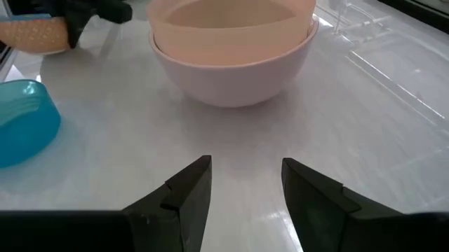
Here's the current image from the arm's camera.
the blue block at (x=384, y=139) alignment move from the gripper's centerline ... not in this picture
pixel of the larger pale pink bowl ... (x=231, y=77)
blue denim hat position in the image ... not in frame
